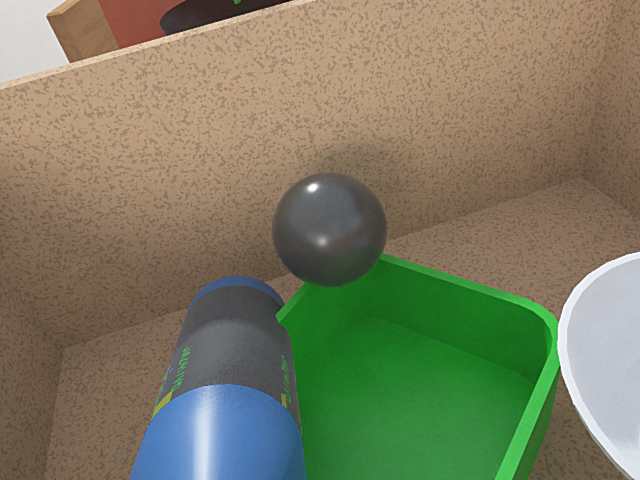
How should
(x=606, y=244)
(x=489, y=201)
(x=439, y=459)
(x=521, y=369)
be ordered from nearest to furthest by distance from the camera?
(x=439, y=459) → (x=521, y=369) → (x=606, y=244) → (x=489, y=201)

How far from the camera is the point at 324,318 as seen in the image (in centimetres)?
28.4

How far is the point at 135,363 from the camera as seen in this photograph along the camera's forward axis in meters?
0.318

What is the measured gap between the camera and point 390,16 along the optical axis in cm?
26.5

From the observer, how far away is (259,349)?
0.683 ft

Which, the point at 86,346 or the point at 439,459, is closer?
the point at 439,459

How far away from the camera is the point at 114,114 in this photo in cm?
25.8

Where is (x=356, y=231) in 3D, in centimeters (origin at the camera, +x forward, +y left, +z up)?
(22.6, -1.6, 0.4)

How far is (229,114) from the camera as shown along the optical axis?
27.4 centimetres

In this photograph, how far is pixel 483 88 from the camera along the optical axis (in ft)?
1.005

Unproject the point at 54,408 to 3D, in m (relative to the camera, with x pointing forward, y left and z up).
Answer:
(0.303, 0.157, -0.100)

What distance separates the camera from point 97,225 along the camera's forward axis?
0.292 metres

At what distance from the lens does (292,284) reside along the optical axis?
1.131 feet

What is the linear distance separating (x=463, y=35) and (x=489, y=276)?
14.2 cm

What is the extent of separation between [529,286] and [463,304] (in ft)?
0.250

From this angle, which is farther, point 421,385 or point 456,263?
point 456,263

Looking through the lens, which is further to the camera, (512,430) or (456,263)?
(456,263)

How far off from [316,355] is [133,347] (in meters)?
0.124

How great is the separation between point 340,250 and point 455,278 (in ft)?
0.208

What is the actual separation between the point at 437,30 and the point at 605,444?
21.4cm

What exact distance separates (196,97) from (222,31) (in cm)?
3.6

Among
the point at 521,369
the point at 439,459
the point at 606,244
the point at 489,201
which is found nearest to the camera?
the point at 439,459

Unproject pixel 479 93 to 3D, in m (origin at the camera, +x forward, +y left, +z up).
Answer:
(0.308, -0.096, 0.088)
